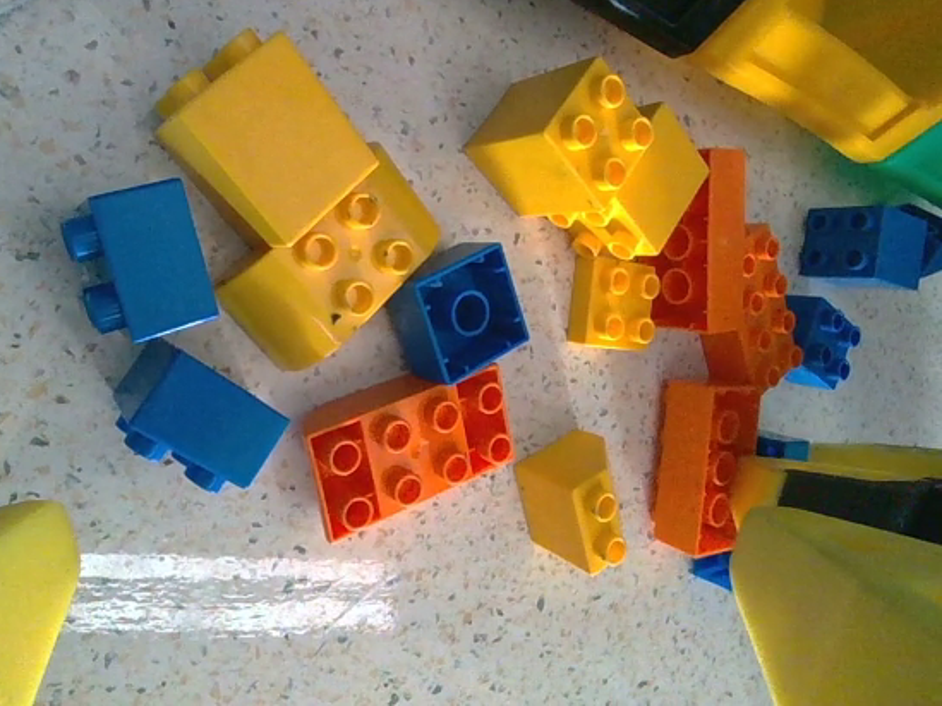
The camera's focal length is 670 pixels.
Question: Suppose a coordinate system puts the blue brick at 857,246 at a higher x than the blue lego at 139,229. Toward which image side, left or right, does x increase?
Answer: right

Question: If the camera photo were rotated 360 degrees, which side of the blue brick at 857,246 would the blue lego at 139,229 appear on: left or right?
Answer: left

